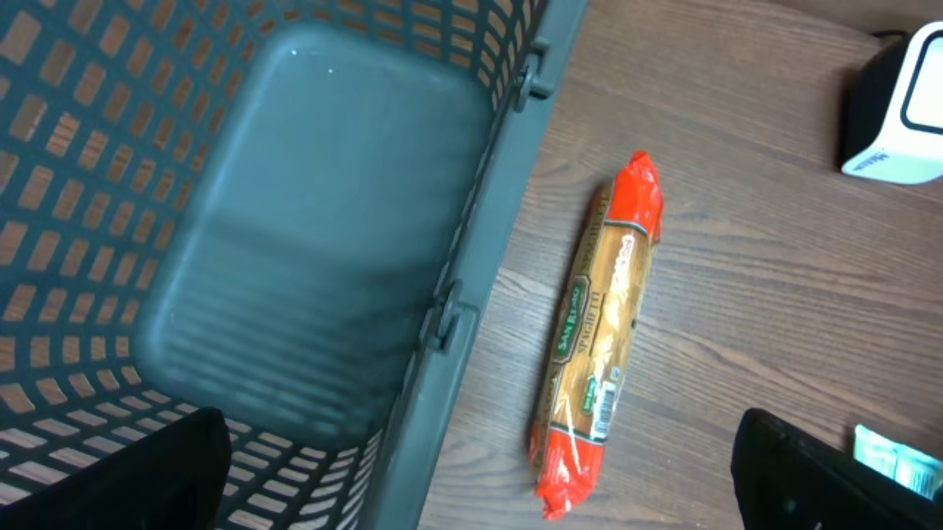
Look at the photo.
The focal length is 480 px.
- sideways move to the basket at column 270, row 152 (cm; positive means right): -18.9
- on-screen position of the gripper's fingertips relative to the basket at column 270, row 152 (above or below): below
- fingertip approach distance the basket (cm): 37.0
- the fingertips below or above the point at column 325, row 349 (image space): below
